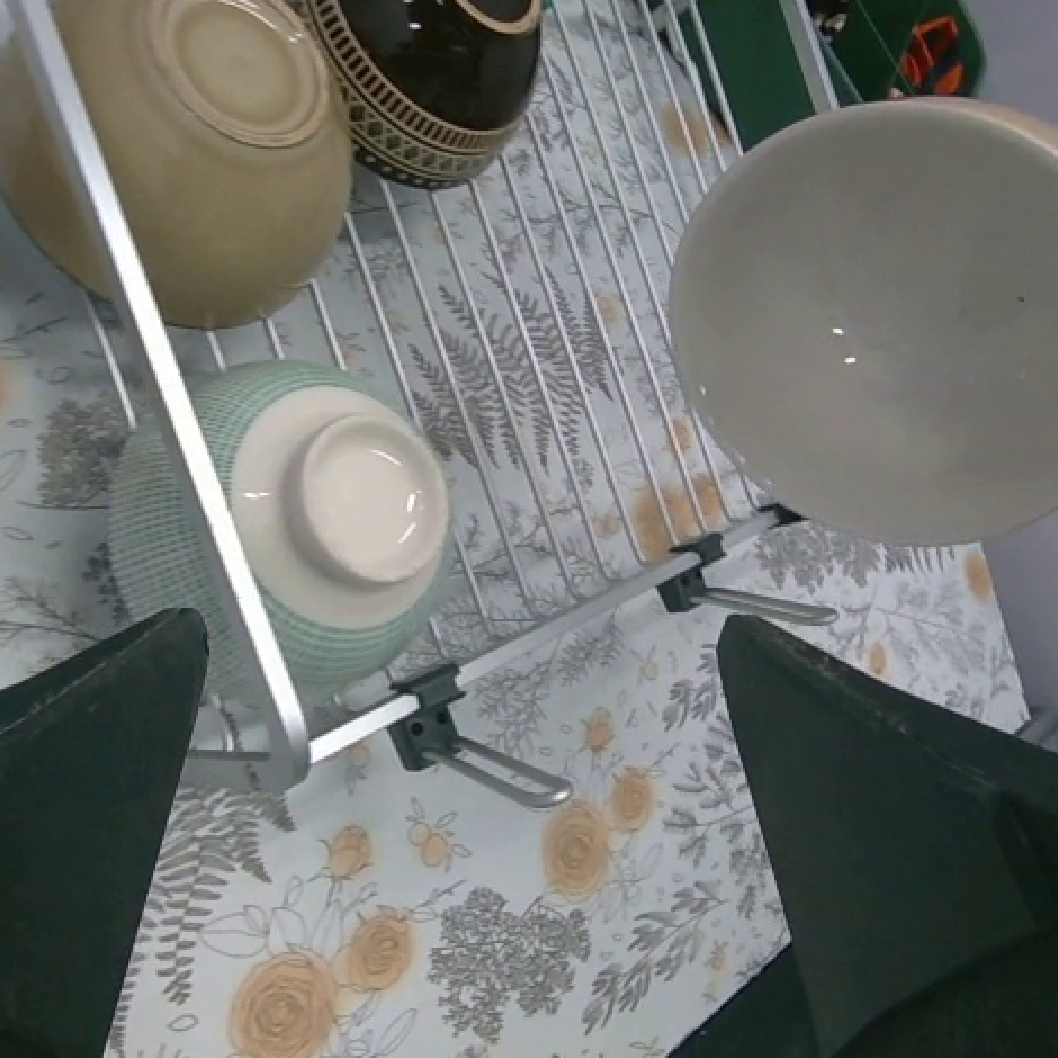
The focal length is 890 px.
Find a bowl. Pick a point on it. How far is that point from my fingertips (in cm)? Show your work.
Where the fingertips would meet: at (460, 633), depth ≈ 14.9 cm
Bowl: at (915, 287), depth ≈ 22.9 cm
Forward = object depth − fingertip depth = 22.9 − 14.9 = 8.0 cm
Right of the fingertips ≈ 11.8 cm
Down from the fingertips ≈ -8.0 cm
Straight-line distance = √(forward² + right² + down²) = √(8.0² + 11.8² + (-8.0)²) = 16.3 cm
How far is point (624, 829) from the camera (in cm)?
41.5
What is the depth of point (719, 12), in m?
0.513
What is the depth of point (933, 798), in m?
0.083
